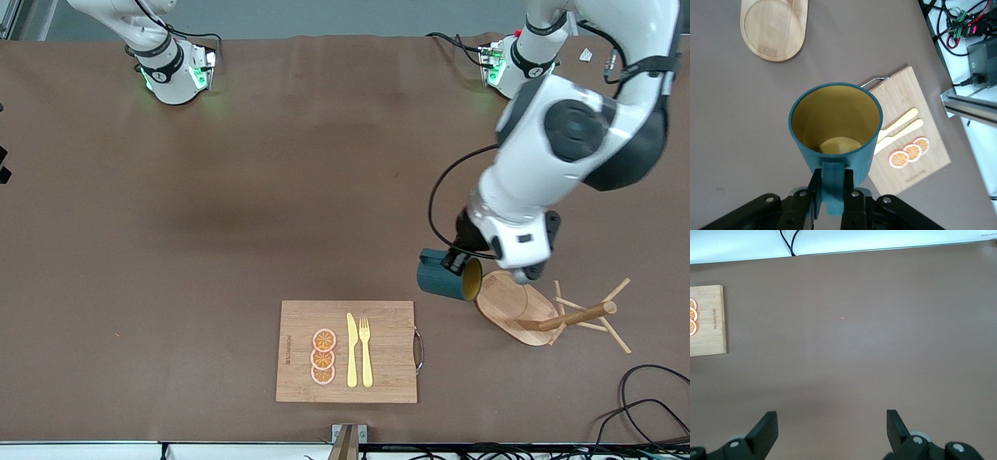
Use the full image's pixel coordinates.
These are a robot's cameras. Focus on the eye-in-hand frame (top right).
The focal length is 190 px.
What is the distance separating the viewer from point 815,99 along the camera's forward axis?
185 mm

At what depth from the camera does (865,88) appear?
48.2 centimetres

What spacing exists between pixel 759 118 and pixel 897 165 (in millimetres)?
399

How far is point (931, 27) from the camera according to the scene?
1.575 feet

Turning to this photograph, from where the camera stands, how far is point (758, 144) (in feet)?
1.567

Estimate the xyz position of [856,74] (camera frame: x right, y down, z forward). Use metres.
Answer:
(0.030, -0.108, 0.473)

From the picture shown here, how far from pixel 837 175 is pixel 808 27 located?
392 millimetres

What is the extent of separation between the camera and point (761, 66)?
432 mm

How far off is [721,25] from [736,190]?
41.0cm

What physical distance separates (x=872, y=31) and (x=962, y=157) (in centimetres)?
48.1

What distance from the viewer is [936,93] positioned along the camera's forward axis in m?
0.520

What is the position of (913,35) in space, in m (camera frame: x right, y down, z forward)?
(0.174, -0.209, 0.471)

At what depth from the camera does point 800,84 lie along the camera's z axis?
458 mm

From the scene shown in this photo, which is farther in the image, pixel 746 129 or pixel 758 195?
pixel 758 195

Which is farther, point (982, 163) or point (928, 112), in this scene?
point (982, 163)

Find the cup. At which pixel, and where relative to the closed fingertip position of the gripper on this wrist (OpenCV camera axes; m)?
(835, 129), offset (-0.001, -0.047, 0.057)

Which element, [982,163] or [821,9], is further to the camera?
[982,163]

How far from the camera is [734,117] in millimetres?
451
